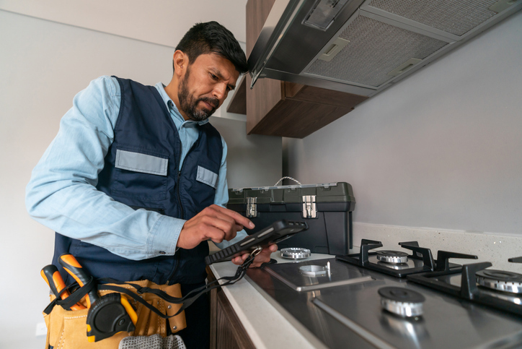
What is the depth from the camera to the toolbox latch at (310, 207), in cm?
93.1
